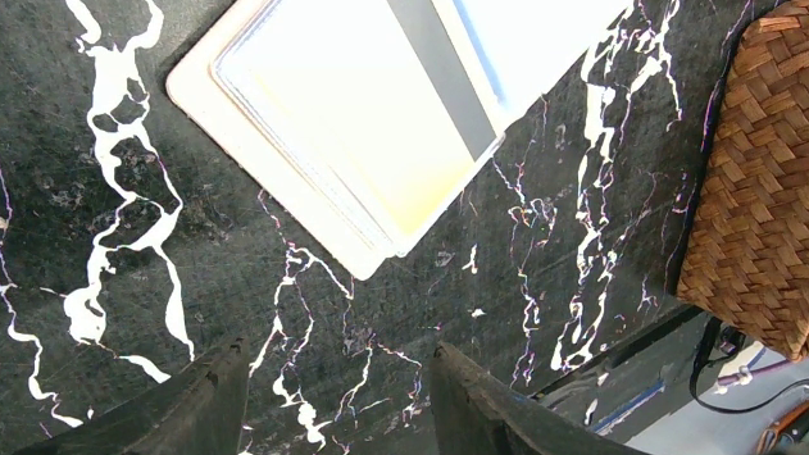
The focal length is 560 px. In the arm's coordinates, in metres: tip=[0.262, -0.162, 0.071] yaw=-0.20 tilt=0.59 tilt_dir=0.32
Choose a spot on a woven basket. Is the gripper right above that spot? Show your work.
Woven basket: at (805, 139)
Where the gripper would land: (254, 255)
Gap right in the picture ≈ 0.267 m
Gap up in the picture ≈ 0.009 m
Picture right, in the arm's axes = (cos(yaw), sin(yaw)) = (cos(-0.20), sin(-0.20)) = (0.980, -0.199)
Picture up, in the arm's axes = (-sin(yaw), cos(yaw)) = (0.199, 0.980)
Move = gap right × picture right + gap up × picture up = 0.267 × (0.980, -0.199) + 0.009 × (0.199, 0.980) = (0.263, -0.044) m
Goal = tip + move = (0.262, -0.162) + (0.263, -0.044) = (0.525, -0.206) m
Length of the move = √(0.263² + (-0.044)²) = 0.267 m
Lined up (within 0.02 m)? 0.267 ≥ 0.02, so no
